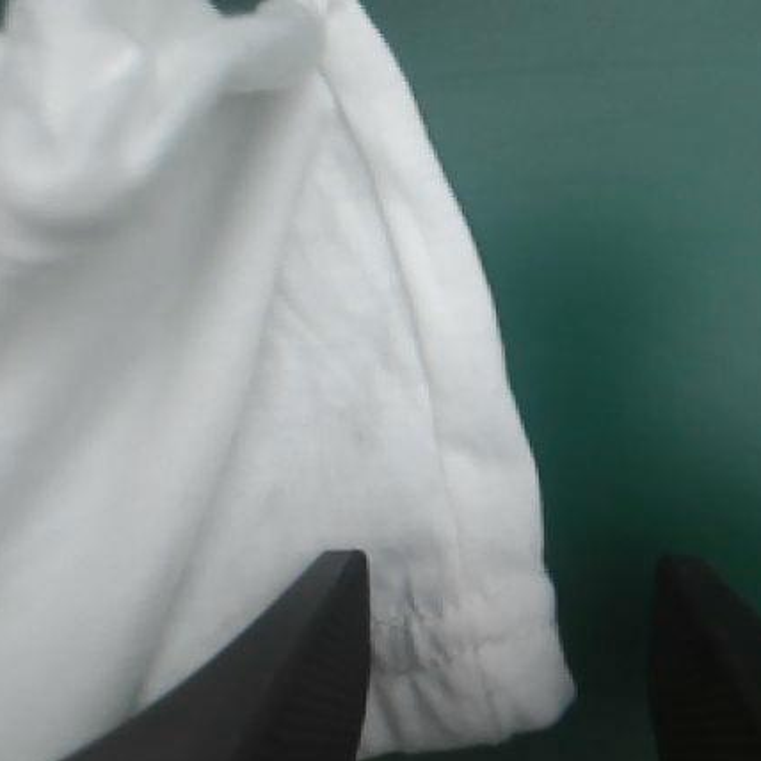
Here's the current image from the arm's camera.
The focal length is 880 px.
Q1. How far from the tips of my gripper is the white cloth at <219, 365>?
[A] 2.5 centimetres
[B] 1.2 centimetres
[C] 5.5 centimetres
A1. [C] 5.5 centimetres

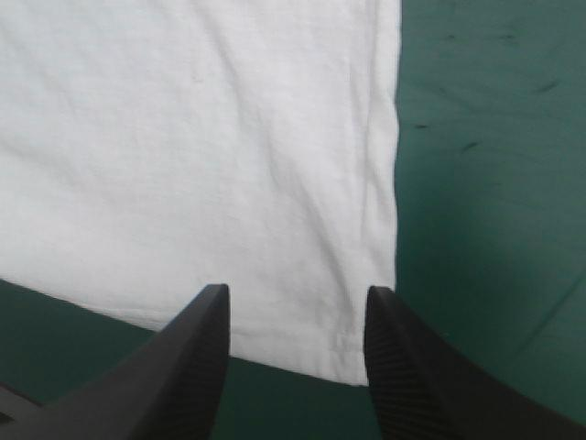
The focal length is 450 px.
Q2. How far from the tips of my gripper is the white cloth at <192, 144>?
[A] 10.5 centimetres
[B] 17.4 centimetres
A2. [A] 10.5 centimetres

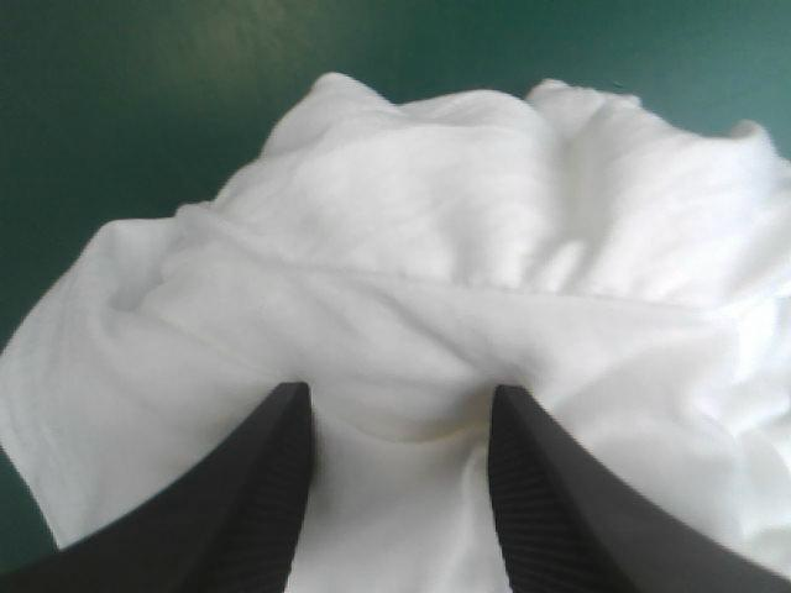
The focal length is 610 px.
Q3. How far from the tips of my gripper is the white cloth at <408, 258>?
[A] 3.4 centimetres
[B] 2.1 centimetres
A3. [A] 3.4 centimetres

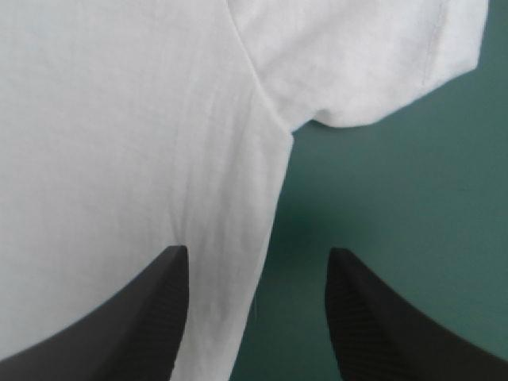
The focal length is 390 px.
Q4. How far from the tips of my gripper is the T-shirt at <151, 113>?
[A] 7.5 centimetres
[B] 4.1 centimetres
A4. [A] 7.5 centimetres

